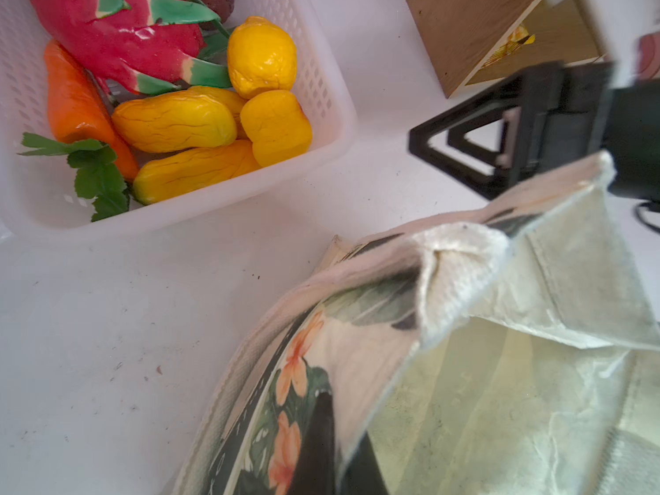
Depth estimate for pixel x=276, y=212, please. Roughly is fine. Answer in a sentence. The depth of pixel x=276, y=212 is 34 cm.
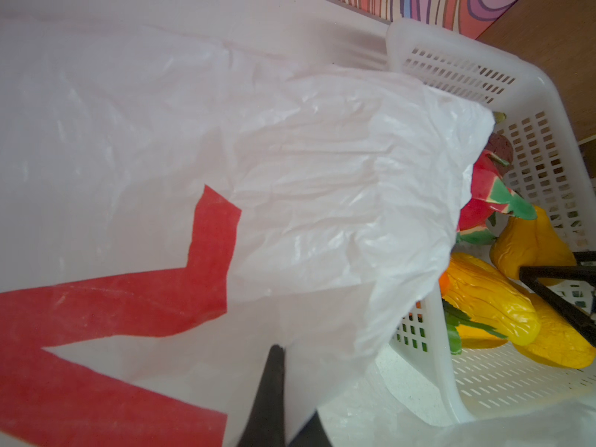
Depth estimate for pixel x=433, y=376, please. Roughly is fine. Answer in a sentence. The depth of pixel x=433, y=376 is 21 cm.
